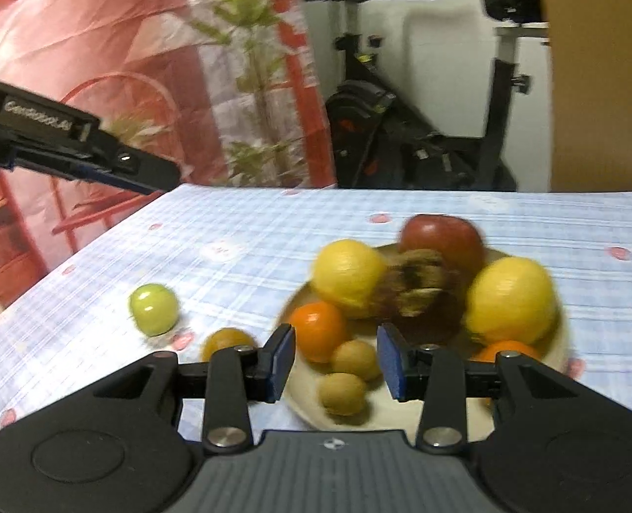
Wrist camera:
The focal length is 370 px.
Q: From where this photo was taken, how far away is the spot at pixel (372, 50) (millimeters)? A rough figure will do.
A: roughly 1145 mm
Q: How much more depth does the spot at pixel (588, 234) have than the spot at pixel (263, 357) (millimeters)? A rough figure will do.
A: roughly 204 mm
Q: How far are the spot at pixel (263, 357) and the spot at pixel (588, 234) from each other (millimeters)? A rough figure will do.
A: roughly 364 mm
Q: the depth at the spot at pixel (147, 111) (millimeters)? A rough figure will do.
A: roughly 926 mm
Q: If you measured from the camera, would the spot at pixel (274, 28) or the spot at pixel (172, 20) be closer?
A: the spot at pixel (172, 20)
